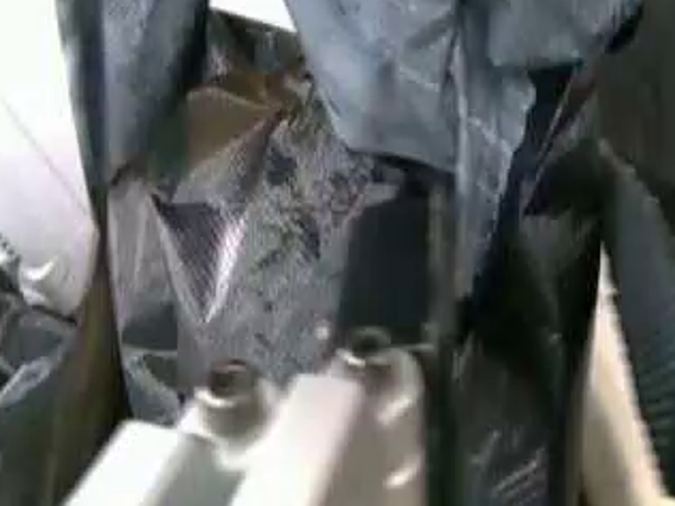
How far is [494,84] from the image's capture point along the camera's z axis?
4.85 inches

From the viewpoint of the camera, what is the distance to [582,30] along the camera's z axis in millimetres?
116

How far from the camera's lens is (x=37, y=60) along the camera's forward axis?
121.0cm

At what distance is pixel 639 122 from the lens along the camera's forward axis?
33.8cm

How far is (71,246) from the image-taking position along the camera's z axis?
1.269 meters

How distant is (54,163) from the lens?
4.086 ft

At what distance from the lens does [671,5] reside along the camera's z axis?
287mm

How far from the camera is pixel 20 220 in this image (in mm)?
1222
